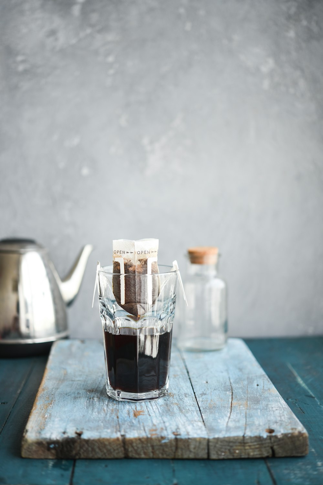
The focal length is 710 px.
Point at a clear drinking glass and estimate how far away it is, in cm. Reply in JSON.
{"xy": [138, 332], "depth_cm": 76.7}
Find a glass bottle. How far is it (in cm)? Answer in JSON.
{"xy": [203, 303], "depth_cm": 99.9}
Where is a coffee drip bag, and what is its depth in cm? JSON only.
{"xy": [137, 266], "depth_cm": 76.2}
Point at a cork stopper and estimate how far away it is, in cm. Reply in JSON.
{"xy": [203, 255], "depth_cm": 95.9}
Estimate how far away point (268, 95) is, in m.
1.12
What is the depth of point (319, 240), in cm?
115.0
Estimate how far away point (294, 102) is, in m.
1.12
